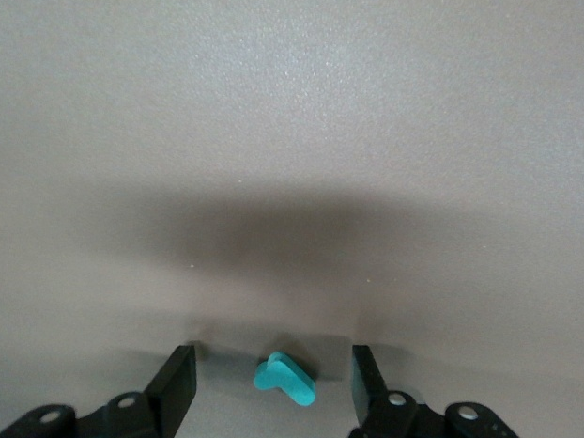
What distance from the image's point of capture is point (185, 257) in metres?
0.147

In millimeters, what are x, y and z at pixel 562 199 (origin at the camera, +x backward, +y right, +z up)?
(-140, 106, 8)

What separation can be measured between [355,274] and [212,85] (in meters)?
0.091

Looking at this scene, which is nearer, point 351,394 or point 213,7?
point 213,7

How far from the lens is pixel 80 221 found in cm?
14.5

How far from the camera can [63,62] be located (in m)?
0.133

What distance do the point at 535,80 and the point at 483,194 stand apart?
0.146 feet

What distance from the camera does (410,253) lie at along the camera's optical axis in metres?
0.145

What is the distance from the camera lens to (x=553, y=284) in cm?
14.7

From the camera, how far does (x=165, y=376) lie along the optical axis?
0.128m

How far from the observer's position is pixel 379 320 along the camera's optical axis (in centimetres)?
15.1

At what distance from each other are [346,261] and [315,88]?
0.221ft

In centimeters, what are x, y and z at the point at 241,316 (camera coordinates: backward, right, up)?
(-15.1, -2.1, -4.0)

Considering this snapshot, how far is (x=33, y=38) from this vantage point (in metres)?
0.132

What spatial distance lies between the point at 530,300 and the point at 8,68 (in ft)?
0.727

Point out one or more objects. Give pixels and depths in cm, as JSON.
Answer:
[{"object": "small teal letter", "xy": [285, 379], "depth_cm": 14.9}]
